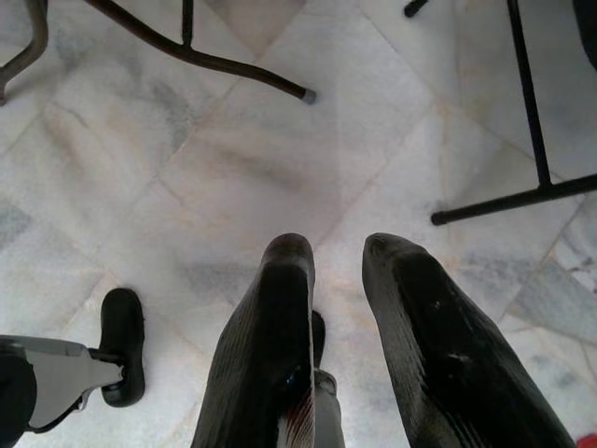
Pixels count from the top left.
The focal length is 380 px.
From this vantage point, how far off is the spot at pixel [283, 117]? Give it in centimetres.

71.5

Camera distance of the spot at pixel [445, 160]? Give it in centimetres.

69.6

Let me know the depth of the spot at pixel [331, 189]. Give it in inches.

27.2

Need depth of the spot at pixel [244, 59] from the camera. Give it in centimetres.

73.8

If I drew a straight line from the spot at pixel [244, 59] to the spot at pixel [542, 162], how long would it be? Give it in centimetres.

55.0

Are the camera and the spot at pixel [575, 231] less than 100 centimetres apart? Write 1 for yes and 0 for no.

1

